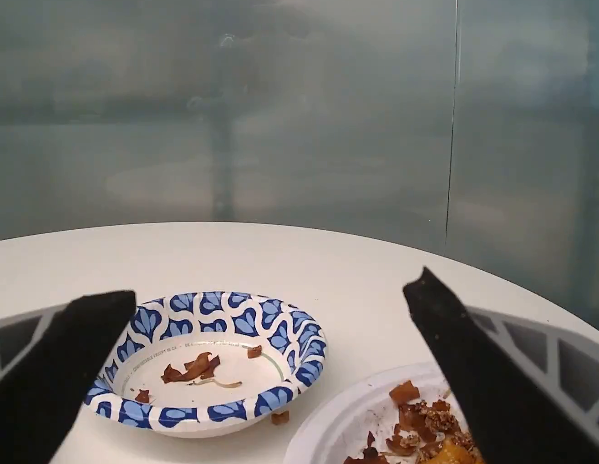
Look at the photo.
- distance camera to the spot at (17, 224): 90.8 centimeters
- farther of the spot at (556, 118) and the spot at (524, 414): the spot at (556, 118)
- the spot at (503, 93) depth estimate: 79.3 centimeters
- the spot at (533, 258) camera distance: 88.5 centimeters
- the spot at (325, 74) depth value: 79.5 centimeters
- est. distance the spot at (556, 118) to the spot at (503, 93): 11.5 centimeters
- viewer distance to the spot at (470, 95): 79.6 centimeters
